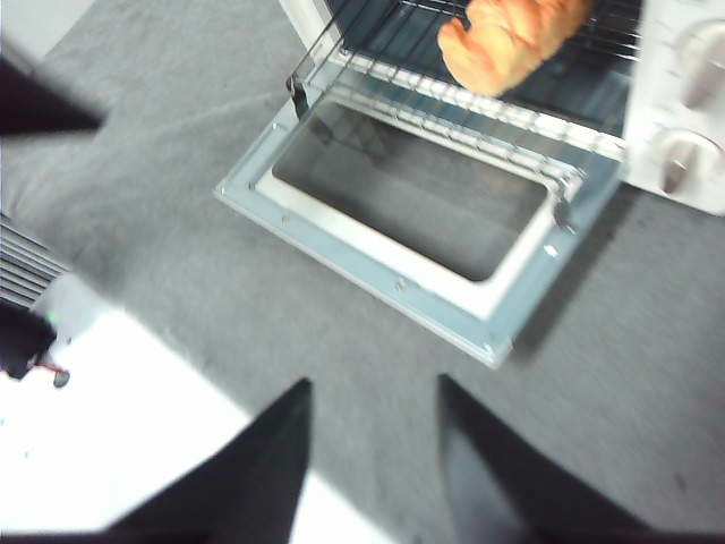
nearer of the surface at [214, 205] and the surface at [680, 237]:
The surface at [680, 237]
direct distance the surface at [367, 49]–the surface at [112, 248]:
33 centimeters
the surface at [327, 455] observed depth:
37 centimeters
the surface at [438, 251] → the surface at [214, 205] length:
24 centimeters
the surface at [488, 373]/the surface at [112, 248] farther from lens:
The surface at [112, 248]
